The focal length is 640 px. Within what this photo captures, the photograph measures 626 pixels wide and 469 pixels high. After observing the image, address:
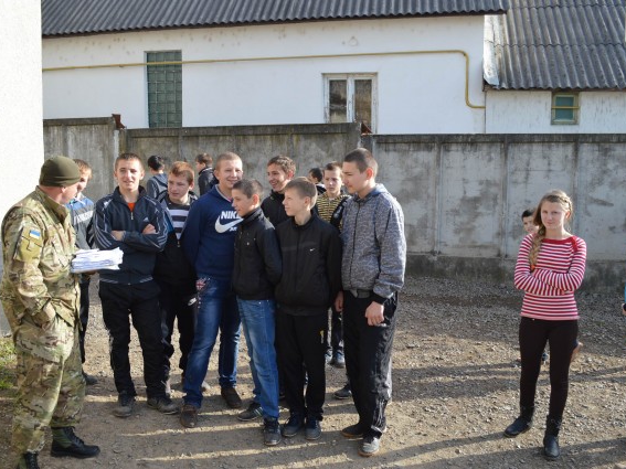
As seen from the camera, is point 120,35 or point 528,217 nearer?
point 528,217

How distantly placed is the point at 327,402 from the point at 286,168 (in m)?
2.07

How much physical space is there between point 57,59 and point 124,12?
2146mm

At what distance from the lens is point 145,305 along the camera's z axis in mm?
4897

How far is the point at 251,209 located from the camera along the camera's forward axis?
186 inches

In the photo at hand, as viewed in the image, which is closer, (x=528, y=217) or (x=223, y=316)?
(x=223, y=316)

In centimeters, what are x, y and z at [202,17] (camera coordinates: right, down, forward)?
(-268, -527, 1536)

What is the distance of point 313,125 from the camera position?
10618mm

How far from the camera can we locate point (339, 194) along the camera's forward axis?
6.34 m

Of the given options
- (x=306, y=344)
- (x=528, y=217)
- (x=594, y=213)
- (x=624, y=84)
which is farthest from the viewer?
(x=624, y=84)

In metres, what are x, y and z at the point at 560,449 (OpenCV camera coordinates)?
(1.84, 1.60, 4.74)

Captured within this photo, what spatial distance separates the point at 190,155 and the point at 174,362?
18.7 feet

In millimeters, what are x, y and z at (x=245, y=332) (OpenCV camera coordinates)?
(-515, 752, 4853)

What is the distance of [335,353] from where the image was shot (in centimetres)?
635

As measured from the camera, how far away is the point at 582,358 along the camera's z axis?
6.84 meters

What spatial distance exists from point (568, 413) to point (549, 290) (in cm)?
143

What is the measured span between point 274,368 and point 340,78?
11012mm

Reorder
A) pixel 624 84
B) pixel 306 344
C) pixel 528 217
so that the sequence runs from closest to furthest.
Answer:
1. pixel 306 344
2. pixel 528 217
3. pixel 624 84

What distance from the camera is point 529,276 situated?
4.70 meters

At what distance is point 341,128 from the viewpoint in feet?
34.5

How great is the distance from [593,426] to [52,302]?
4.22 metres

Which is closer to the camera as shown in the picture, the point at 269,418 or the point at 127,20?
the point at 269,418

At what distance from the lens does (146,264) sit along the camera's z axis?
16.0 ft
